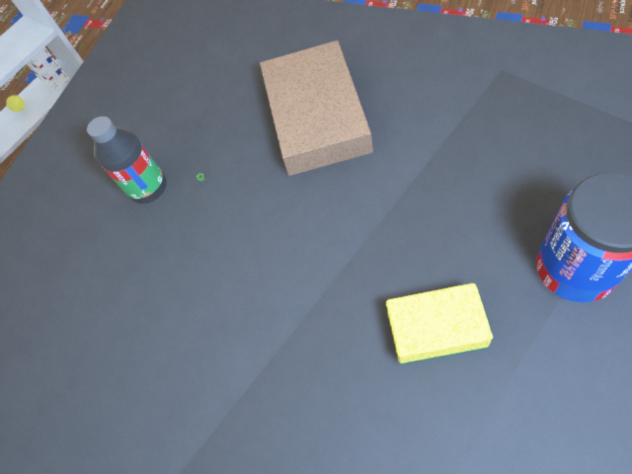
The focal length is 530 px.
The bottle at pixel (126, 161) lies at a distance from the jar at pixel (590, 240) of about 519 mm.
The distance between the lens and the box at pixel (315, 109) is 702 mm.
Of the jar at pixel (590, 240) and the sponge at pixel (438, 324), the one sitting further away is the sponge.
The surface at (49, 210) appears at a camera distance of 746 mm.
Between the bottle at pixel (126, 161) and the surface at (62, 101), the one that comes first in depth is the bottle at pixel (126, 161).
